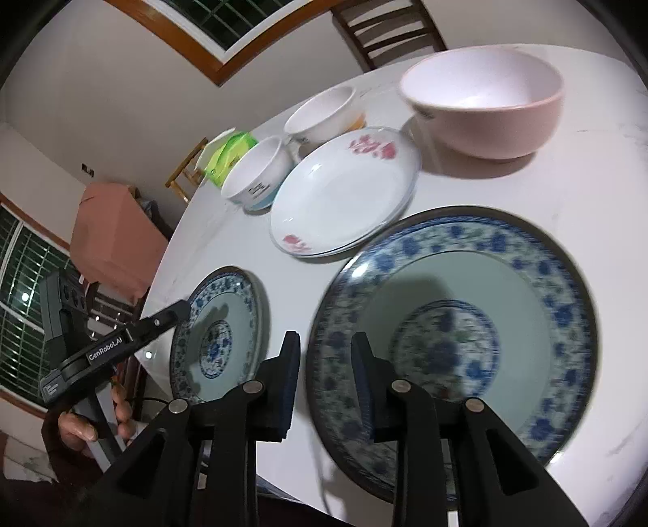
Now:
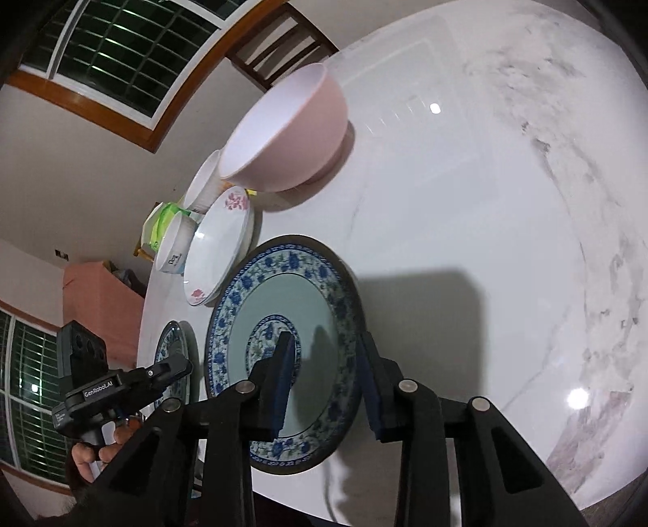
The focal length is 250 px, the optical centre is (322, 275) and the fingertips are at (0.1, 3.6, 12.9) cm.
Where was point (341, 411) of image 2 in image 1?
[554, 429]
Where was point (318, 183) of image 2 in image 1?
[500, 167]
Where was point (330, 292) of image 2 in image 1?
[549, 293]
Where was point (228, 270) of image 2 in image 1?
[383, 222]
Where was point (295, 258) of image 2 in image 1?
[502, 239]
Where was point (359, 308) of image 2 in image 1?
[592, 320]
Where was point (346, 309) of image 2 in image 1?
[572, 318]
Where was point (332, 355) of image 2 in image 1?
[542, 365]
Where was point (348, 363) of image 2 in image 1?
[566, 376]
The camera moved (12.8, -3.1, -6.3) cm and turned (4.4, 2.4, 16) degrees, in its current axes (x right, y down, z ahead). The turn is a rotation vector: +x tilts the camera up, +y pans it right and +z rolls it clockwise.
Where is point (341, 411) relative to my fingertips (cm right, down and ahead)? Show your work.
Match in image 1: (554, 429)
Lens distortion: too large to triangulate
Depth by eye ~ 13.3 cm
Right of the camera ~ 1.1 cm
Down from the camera ~ 8.1 cm
From the fingertips = (right, down, depth) - fingertips = (1.1, 8.1, 13.3) - (0.1, 3.6, 12.9) = (1.0, 4.5, 0.4) cm
Between the fingers? no
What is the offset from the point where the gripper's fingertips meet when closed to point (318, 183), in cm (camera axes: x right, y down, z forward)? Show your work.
Match in image 1: (500, 167)
Lens distortion: too large to triangulate
Depth by eye ~ 24.4 cm
Right of the camera ~ -0.5 cm
Down from the camera ~ -9.4 cm
From the fingertips = (right, down, depth) - fingertips = (-0.5, -9.4, 24.4) - (0.1, 3.6, 12.9) = (-0.6, -13.0, 11.5) cm
Between the fingers? no
